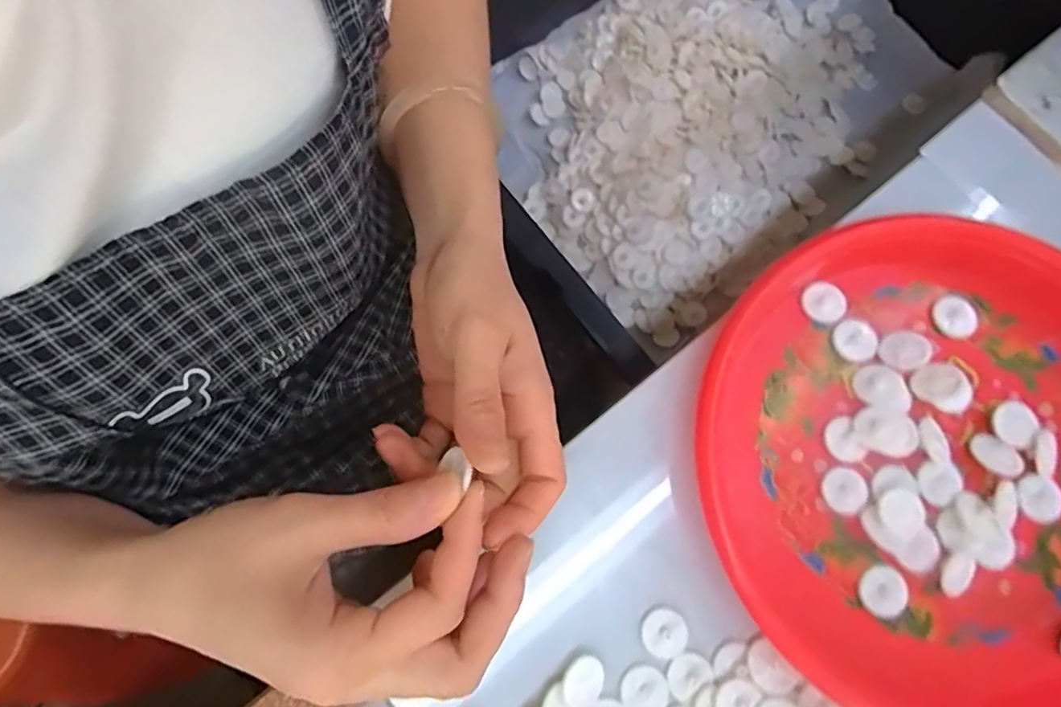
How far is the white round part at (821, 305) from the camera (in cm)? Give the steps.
Opposite edges: (800, 303), (847, 303)
Physical size ≈ 2.5 cm
Size in the image = 847 - 800 = 47 px
Focal length ≈ 570 px
Distance from the camera = focal length · physical size / size in the image = 570 · 2.5 / 47 = 30.3 cm
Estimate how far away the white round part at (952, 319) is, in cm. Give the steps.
Opposite edges: (931, 316), (978, 316)
Physical size ≈ 2.4 cm
Size in the image = 978 - 931 = 47 px
Distance from the camera = focal length · physical size / size in the image = 570 · 2.4 / 47 = 29.1 cm
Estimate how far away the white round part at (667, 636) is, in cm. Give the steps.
Opposite edges: (664, 606), (664, 660)
Physical size ≈ 2.5 cm
Size in the image = 660 - 606 = 54 px
Distance from the camera = focal length · physical size / size in the image = 570 · 2.5 / 54 = 26.4 cm
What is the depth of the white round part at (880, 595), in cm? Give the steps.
Opposite edges: (883, 564), (883, 619)
Physical size ≈ 2.5 cm
Size in the image = 619 - 564 = 55 px
Distance from the camera = focal length · physical size / size in the image = 570 · 2.5 / 55 = 25.9 cm
